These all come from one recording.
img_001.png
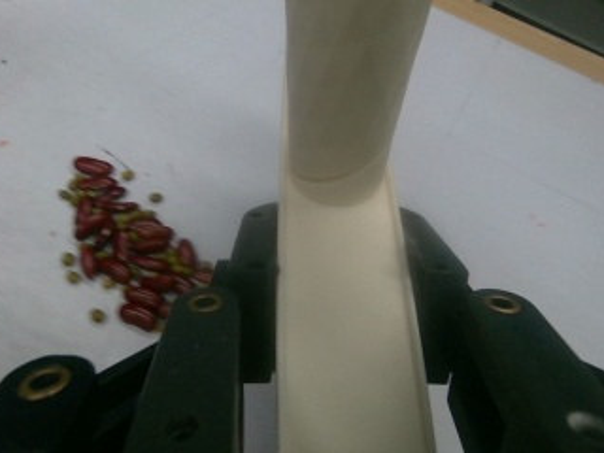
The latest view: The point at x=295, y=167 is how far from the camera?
100mm.
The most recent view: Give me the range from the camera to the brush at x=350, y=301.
82mm.
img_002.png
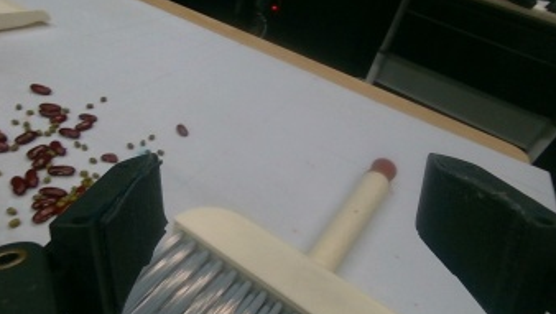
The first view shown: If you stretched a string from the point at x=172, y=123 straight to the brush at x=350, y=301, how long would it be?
170mm.
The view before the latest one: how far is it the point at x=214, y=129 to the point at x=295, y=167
133mm.
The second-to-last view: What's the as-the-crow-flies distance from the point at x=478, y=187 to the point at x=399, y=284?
171mm.
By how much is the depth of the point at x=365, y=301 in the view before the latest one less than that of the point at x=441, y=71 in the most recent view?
1471mm.
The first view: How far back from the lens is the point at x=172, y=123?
216mm.
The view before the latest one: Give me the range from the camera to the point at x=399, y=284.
84mm.
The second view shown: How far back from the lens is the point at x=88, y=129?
276mm.
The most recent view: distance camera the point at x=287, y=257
197mm.
